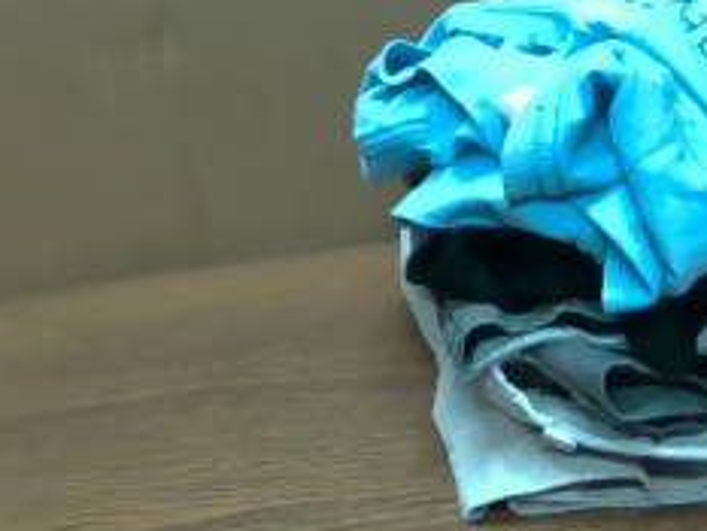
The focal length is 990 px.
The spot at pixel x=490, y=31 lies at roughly 44.3 cm from the camera.
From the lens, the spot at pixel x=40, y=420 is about 49.3 cm away.
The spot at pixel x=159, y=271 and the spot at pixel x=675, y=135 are 39.2 cm apart.
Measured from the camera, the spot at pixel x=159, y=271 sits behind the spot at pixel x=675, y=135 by 31.1 cm.
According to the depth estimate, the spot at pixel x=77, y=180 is 62.5 cm from the camera.
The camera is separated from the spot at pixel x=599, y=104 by 34.3 cm.
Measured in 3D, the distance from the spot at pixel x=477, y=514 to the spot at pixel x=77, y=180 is 36.3 cm.
